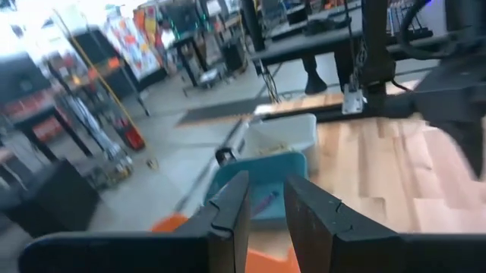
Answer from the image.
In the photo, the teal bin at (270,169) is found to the right of the gripper.
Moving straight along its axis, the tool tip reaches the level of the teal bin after 38.8 cm.
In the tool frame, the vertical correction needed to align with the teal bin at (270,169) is 19.2 cm down.
